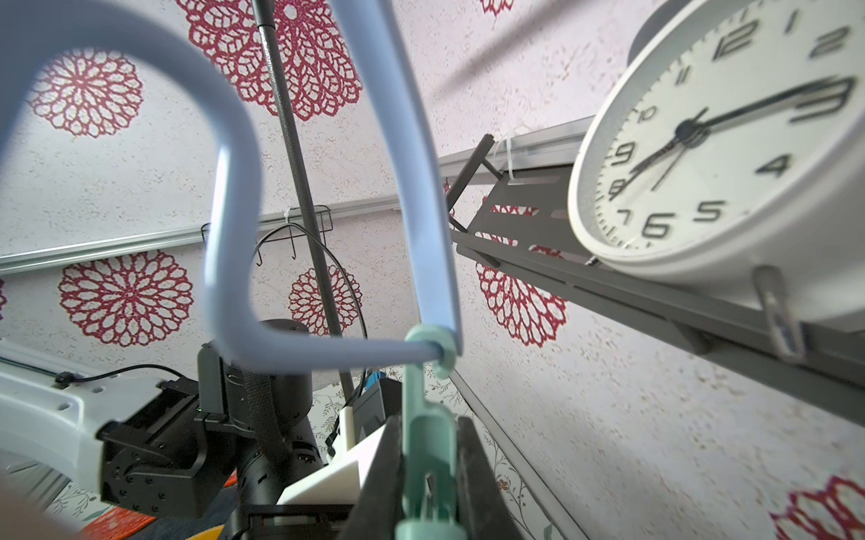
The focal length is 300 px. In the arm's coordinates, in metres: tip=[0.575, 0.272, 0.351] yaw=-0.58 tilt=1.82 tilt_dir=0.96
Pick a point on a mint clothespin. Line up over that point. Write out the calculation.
Mint clothespin: at (429, 447)
Going straight down, the gripper lands at: (430, 436)
Gap right in the image: about 0.000 m
Gap up in the image: about -0.017 m
Image right, in the arm's axes = (cos(yaw), sin(yaw)) = (cos(-0.58), sin(-0.58)) = (0.836, -0.548)
Image up, in the arm's axes = (-sin(yaw), cos(yaw)) = (0.548, 0.836)
Move = gap right * image right + gap up * image up = 0.000 * (0.836, -0.548) + (-0.017) * (0.548, 0.836) = (-0.009, -0.014) m
Goal = tip + move = (0.575, 0.272) + (-0.009, -0.014) = (0.566, 0.258) m
Length of the move = sqrt((-0.009)^2 + (-0.014)^2) = 0.017 m
Already lined up (within 0.02 m)? 0.017 < 0.02, so yes
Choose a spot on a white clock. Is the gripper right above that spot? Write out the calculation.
White clock: at (725, 139)
Going straight down, the gripper lands at: (430, 436)
Gap right in the image: about 0.103 m
Gap up in the image: about 0.021 m
Image right, in the arm's axes = (cos(yaw), sin(yaw)) = (cos(-0.58), sin(-0.58)) = (0.836, -0.548)
Image up, in the arm's axes = (-sin(yaw), cos(yaw)) = (0.548, 0.836)
Move = gap right * image right + gap up * image up = 0.103 * (0.836, -0.548) + 0.021 * (0.548, 0.836) = (0.098, -0.039) m
Goal = tip + move = (0.575, 0.272) + (0.098, -0.039) = (0.673, 0.233) m
Length of the move = sqrt(0.098^2 + (-0.039)^2) = 0.105 m
Lined up (within 0.02 m)? 0.105 >= 0.02, so no
